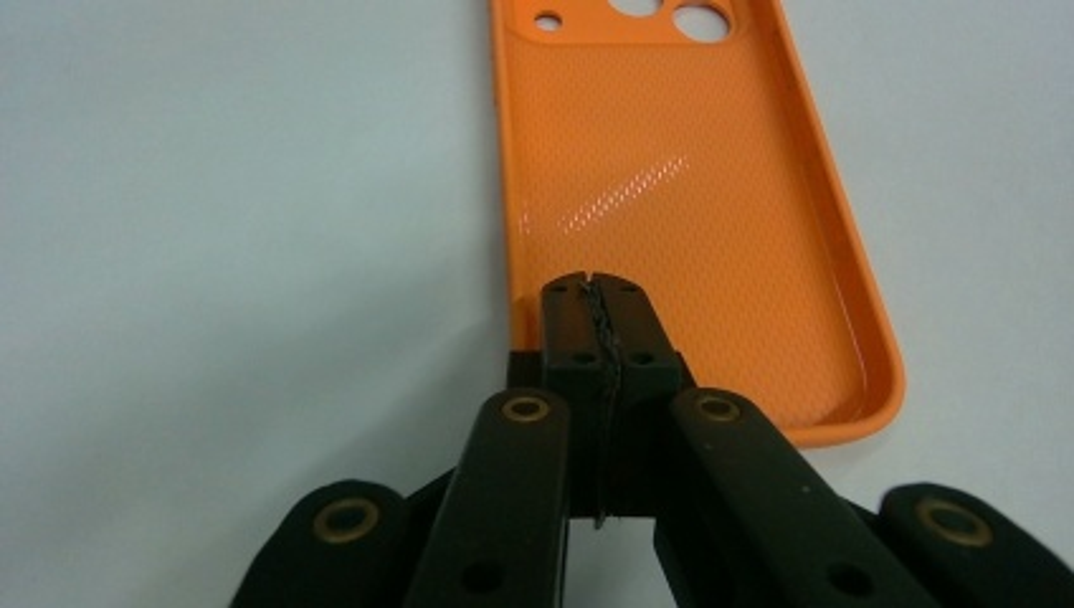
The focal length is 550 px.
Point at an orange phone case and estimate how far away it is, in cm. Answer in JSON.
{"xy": [672, 191], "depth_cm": 12.1}
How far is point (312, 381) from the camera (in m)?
0.105
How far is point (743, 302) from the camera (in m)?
0.109
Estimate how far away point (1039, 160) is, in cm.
14.1
